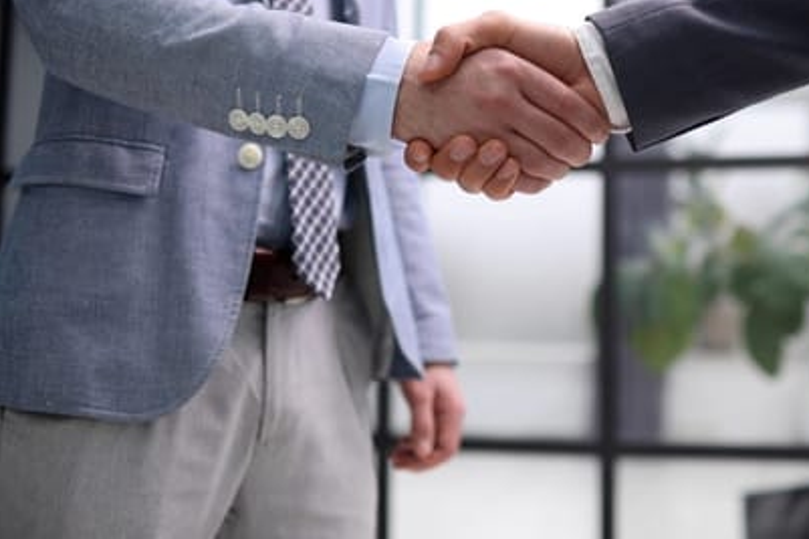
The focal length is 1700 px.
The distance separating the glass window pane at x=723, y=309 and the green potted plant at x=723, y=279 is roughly 0.06 m.
